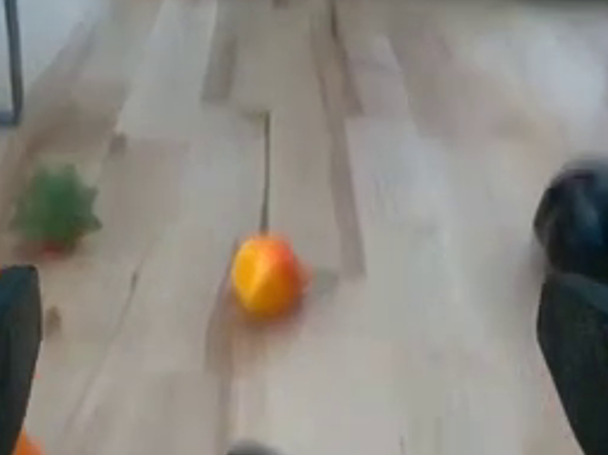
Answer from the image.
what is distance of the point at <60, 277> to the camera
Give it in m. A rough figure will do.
About 0.26 metres.
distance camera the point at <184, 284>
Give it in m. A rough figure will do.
About 0.26 metres.
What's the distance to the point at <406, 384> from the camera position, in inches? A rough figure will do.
About 10 inches.
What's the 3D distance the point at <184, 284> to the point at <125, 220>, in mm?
About 47 millimetres.
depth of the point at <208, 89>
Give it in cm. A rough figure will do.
About 39 centimetres.
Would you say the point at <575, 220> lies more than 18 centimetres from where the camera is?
Yes.
